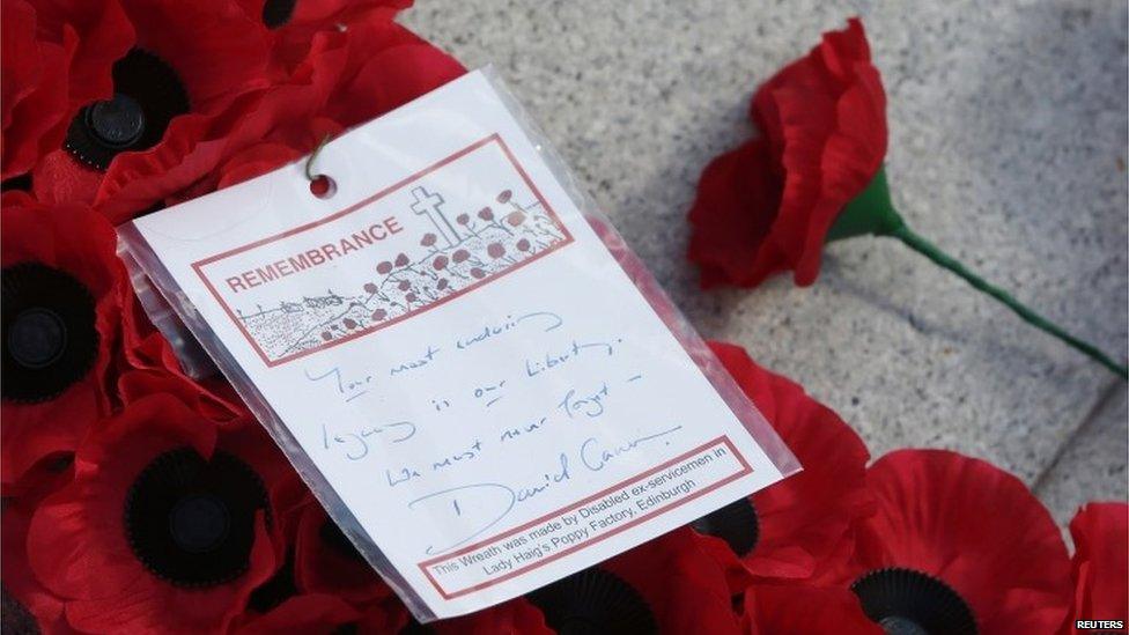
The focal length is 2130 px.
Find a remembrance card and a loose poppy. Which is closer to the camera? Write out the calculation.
Remembrance card: at (458, 352), depth ≈ 47.8 cm
Loose poppy: at (794, 168), depth ≈ 57.2 cm
Depths: 47.8 < 57.2
Closer to the camera: remembrance card
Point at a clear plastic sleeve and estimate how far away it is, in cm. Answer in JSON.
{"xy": [351, 187], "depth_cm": 49.1}
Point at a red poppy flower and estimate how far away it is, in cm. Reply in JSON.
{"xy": [162, 522], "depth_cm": 48.0}
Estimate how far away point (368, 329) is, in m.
0.477
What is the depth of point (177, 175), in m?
0.481
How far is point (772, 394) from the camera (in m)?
0.511
